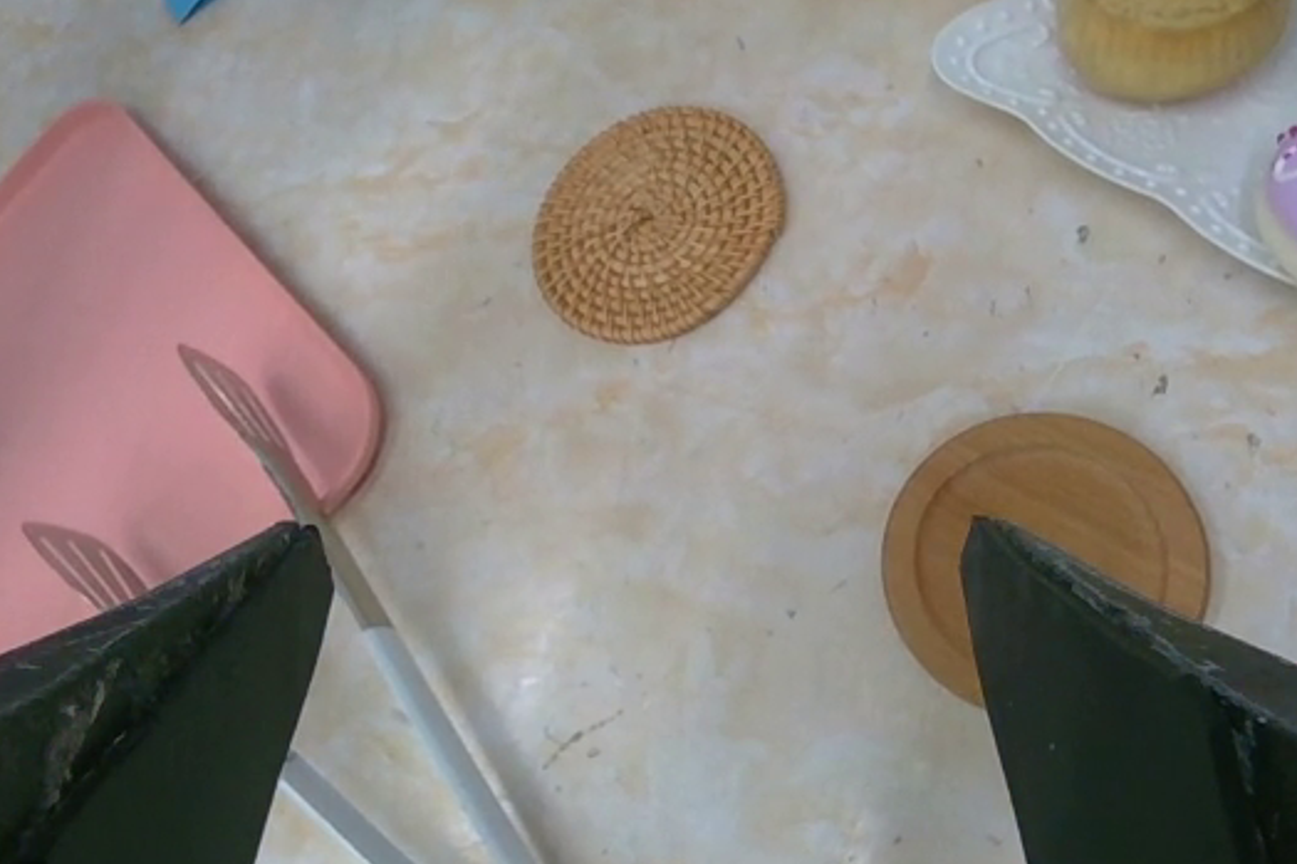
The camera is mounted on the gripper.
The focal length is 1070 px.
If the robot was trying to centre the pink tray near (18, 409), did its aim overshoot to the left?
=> no
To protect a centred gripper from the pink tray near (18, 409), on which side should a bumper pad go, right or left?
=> left
